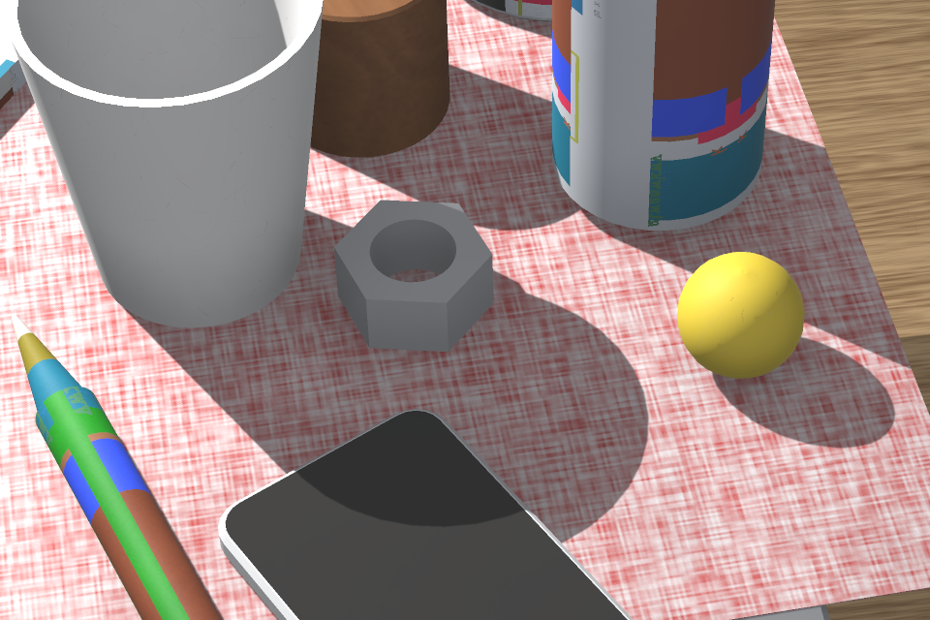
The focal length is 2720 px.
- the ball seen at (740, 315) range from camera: 0.725 m
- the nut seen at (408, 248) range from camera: 0.774 m
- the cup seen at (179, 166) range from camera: 0.708 m
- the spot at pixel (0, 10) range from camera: 0.857 m
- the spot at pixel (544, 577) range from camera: 0.695 m
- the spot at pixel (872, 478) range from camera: 0.725 m
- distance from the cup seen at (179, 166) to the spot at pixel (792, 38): 1.258 m
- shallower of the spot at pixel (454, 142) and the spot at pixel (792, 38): the spot at pixel (454, 142)
